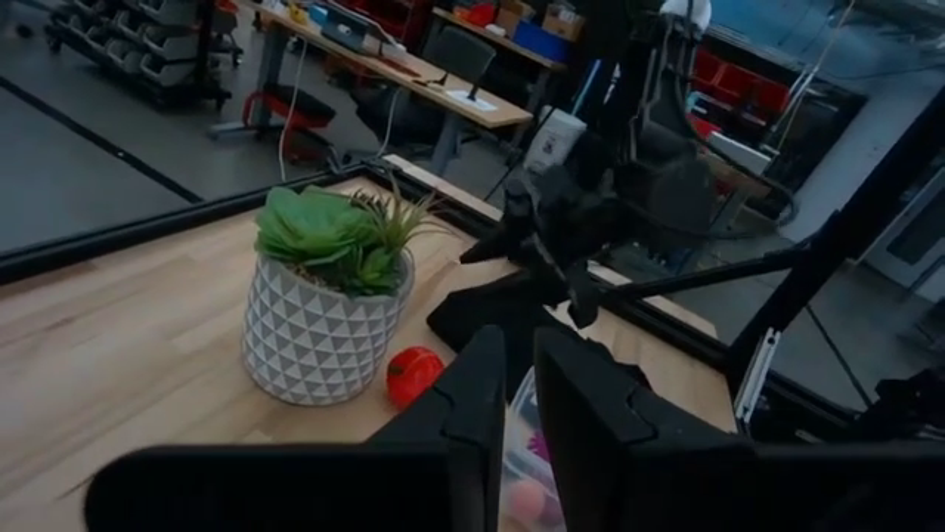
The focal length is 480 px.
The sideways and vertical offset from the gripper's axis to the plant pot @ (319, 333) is 0.135 m left and 0.121 m down.
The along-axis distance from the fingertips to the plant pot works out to 0.243 m.
